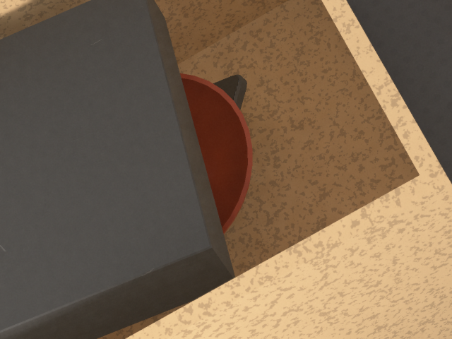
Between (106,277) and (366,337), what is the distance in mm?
159

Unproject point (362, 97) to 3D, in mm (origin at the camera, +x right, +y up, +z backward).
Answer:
(94, 49, -968)

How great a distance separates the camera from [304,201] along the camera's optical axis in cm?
95.3

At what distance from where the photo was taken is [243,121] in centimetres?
84.8

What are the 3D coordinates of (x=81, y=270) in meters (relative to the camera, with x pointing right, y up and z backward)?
(-0.079, -0.055, -0.767)

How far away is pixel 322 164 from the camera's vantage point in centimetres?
95.9

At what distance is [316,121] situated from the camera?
973 mm

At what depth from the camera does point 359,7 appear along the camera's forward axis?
0.999 meters

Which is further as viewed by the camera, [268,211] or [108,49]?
[268,211]

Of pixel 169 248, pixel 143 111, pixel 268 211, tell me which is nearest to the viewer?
pixel 169 248

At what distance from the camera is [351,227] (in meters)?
0.695

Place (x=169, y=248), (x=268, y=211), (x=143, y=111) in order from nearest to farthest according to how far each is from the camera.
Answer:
1. (x=169, y=248)
2. (x=143, y=111)
3. (x=268, y=211)

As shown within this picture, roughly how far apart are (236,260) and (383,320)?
0.177 m

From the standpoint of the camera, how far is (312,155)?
964 mm

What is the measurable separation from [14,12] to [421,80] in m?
0.279

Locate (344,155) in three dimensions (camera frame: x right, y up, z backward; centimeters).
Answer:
(8.1, 1.0, -95.6)

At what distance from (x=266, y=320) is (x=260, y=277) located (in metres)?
0.042

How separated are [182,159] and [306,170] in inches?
7.60

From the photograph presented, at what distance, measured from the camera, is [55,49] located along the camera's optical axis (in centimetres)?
86.9

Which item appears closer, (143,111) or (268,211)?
(143,111)

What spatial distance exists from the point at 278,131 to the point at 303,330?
0.243 m

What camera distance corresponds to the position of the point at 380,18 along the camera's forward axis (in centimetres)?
99.0
